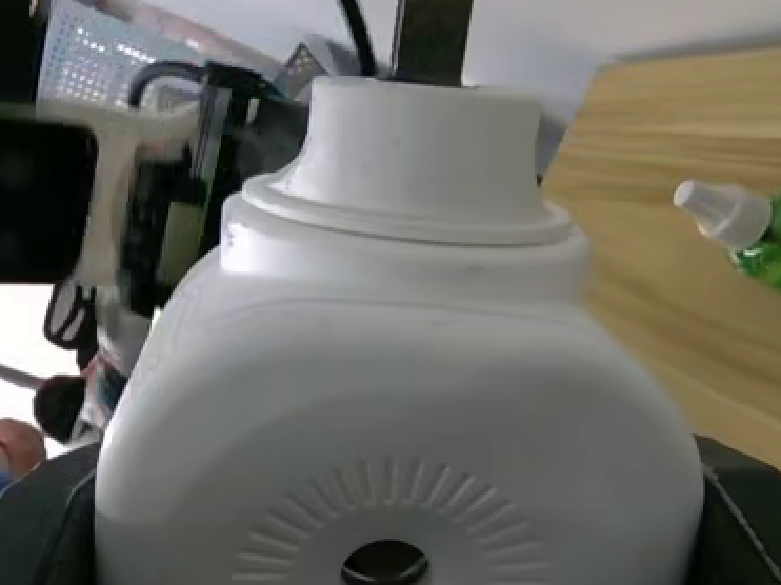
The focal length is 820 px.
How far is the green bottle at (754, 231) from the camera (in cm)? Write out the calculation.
True span ≈ 3.8 cm
Opposite edges: (737, 266), (773, 195)
Span in the image = √((773 − 737)² + (266 − 195)²) = 80 px
Distance = focal length × true span ÷ span in the image = 820 × 3.8 ÷ 80 = 39.0 cm
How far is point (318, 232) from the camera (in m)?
0.075
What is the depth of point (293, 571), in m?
0.075
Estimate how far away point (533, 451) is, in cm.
7.0
